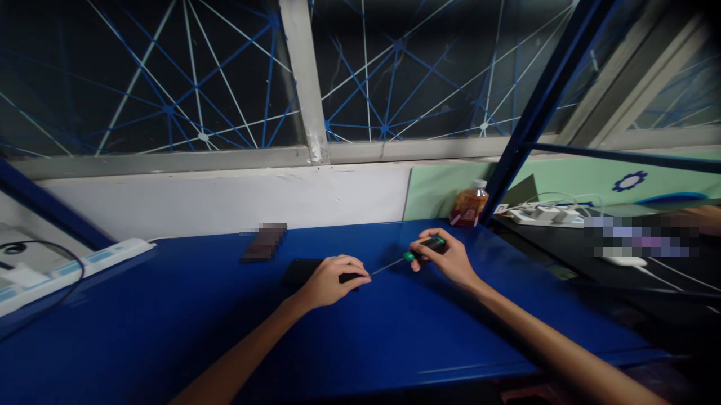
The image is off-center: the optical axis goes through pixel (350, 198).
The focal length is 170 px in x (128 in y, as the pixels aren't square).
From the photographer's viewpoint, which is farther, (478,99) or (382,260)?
(478,99)

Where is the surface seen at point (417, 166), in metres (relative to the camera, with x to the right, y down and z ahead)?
(0.179, -0.114, 0.464)

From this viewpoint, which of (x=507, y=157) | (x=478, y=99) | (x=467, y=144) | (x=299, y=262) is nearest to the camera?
(x=299, y=262)

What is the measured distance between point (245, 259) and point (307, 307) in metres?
0.240

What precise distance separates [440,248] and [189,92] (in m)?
0.670

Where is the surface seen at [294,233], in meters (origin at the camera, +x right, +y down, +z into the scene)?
(-0.180, 0.148, 0.552)

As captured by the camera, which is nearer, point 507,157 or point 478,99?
point 507,157

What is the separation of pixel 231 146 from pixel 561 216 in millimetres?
935

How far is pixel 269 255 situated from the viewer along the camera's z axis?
413 mm

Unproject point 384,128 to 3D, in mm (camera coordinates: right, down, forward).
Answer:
(95, -264, 496)

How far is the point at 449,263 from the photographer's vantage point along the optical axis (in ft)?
0.876

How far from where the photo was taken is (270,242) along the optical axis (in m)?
0.436

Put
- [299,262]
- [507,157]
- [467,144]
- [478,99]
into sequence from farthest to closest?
[467,144], [478,99], [507,157], [299,262]

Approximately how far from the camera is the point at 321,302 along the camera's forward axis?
0.259 m

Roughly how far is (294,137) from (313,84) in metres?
0.155

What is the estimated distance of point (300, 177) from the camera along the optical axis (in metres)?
0.443

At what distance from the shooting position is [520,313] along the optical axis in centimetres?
23.0

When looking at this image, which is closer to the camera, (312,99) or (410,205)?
(312,99)

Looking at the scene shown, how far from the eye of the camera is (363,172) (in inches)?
17.89

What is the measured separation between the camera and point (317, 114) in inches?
16.40

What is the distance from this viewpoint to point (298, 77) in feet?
1.220

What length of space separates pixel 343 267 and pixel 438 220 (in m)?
0.415

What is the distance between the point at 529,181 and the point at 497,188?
0.625m
